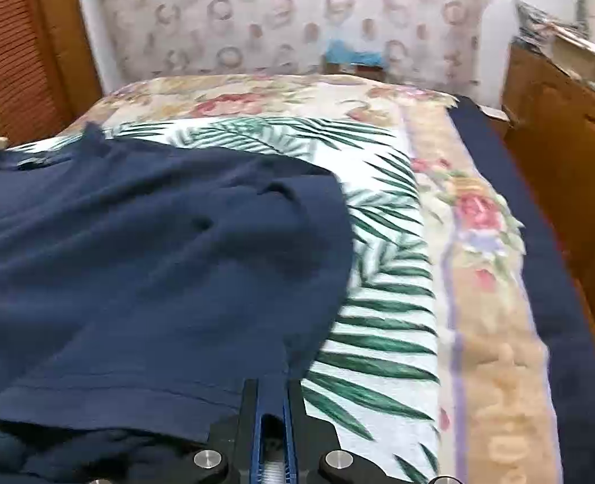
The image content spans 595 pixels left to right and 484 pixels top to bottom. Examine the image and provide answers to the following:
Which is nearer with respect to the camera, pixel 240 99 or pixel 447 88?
pixel 240 99

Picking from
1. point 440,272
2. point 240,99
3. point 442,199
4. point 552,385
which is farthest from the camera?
point 240,99

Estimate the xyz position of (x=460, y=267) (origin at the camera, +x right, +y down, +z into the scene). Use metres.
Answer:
(0.237, 0.030, 0.477)

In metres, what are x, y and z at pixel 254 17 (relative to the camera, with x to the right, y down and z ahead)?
(-0.202, -1.235, 1.639)

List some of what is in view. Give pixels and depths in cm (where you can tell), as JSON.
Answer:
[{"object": "T-shirt", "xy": [114, 254], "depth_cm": 16.9}, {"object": "bed", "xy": [388, 266]}]

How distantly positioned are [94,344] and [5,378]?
2.15 inches

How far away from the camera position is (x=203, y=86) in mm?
1177

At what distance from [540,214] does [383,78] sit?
47.53 inches

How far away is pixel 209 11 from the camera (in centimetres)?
162.0

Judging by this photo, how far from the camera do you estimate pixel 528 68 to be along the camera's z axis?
1.370 metres

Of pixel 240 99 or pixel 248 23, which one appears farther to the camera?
pixel 248 23

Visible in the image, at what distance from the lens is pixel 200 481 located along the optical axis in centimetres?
5.7

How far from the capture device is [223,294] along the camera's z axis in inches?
6.06

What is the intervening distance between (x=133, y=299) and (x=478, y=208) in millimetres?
615

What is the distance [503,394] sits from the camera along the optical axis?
332 millimetres

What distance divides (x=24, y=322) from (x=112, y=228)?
7.0 centimetres

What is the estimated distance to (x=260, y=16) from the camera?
5.355 feet

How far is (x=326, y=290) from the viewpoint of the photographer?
0.162 metres
